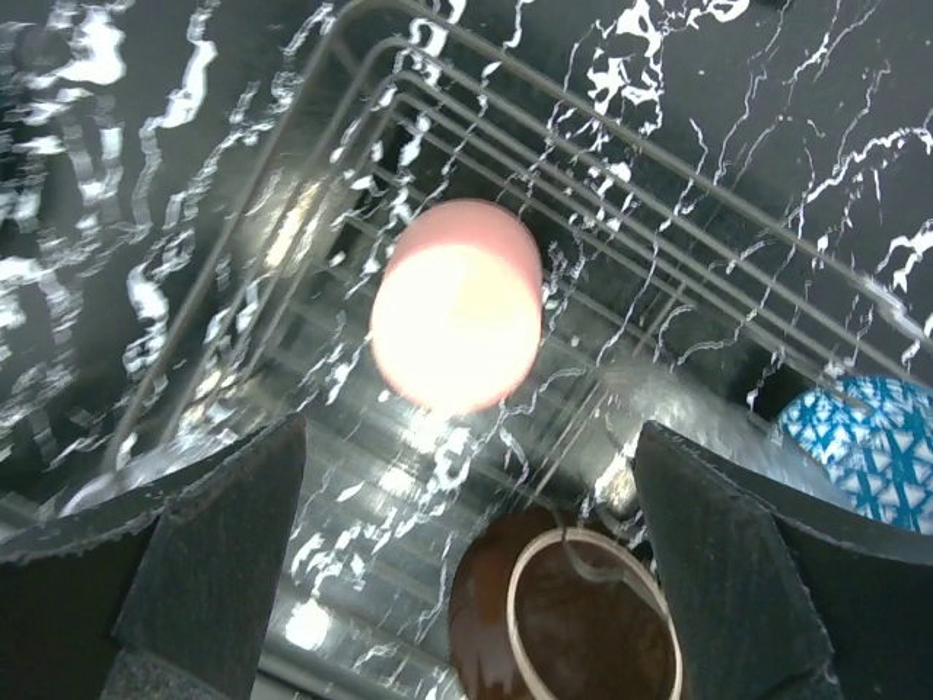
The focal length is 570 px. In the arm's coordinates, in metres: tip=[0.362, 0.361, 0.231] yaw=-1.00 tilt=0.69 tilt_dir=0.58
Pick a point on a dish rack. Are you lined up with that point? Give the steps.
Dish rack: at (423, 113)
Where the gripper would land if lowered straight down: (469, 380)
Gap right in the picture ≈ -0.027 m
Gap up in the picture ≈ 0.124 m
Picture right, in the arm's axes = (cos(yaw), sin(yaw)) = (cos(-1.00), sin(-1.00)) = (0.540, -0.841)
Picture up, in the arm's axes = (-sin(yaw), cos(yaw)) = (0.841, 0.540)
Move = gap right * picture right + gap up * picture up = -0.027 * (0.540, -0.841) + 0.124 * (0.841, 0.540) = (0.090, 0.090) m
Goal = tip + move = (0.362, 0.361) + (0.090, 0.090) = (0.452, 0.451) m
Distance to move = sqrt(0.090^2 + 0.090^2) = 0.127 m
Lined up (within 0.02 m)? 0.127 >= 0.02, so no
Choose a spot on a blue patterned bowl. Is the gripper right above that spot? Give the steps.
Blue patterned bowl: at (872, 445)
Where the gripper would land if lowered straight down: (469, 380)
Gap right in the picture ≈ 0.221 m
Gap up in the picture ≈ -0.060 m
Picture right, in the arm's axes = (cos(yaw), sin(yaw)) = (cos(-1.00), sin(-1.00)) = (0.540, -0.841)
Picture up, in the arm's axes = (-sin(yaw), cos(yaw)) = (0.841, 0.540)
Move = gap right * picture right + gap up * picture up = 0.221 * (0.540, -0.841) + (-0.060) * (0.841, 0.540) = (0.069, -0.218) m
Goal = tip + move = (0.362, 0.361) + (0.069, -0.218) = (0.431, 0.143) m
Distance to move = sqrt(0.069^2 + (-0.218)^2) = 0.229 m
Lined up (within 0.02 m)? 0.229 >= 0.02, so no
